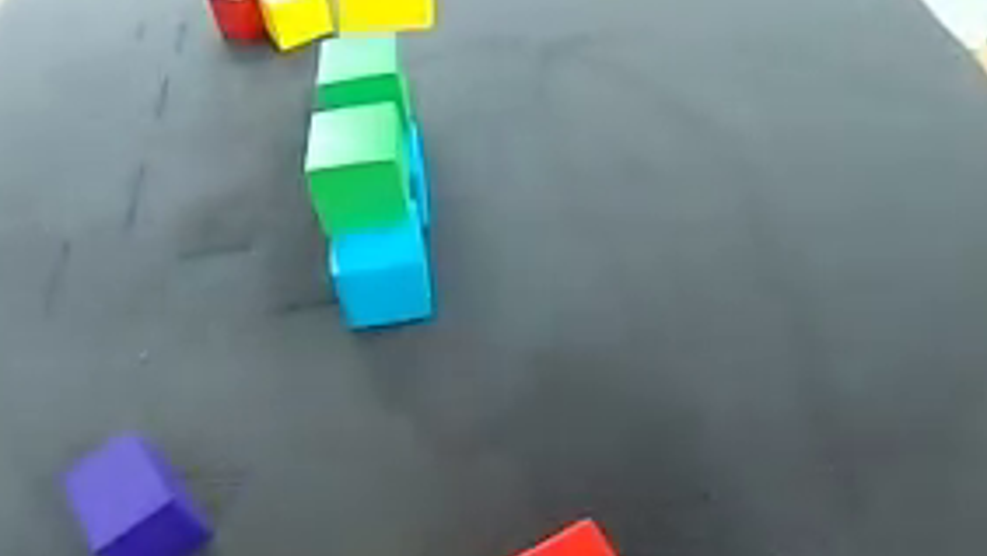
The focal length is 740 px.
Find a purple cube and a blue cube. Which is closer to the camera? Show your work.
Purple cube: pixel (138, 512), depth: about 19.5 cm
Blue cube: pixel (376, 267), depth: about 23.7 cm
Depths: 19.5 < 23.7
Closer: purple cube
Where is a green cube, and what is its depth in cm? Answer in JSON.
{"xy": [355, 159], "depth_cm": 22.0}
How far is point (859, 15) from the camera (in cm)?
36.4
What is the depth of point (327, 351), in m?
0.26
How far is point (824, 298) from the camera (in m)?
0.25
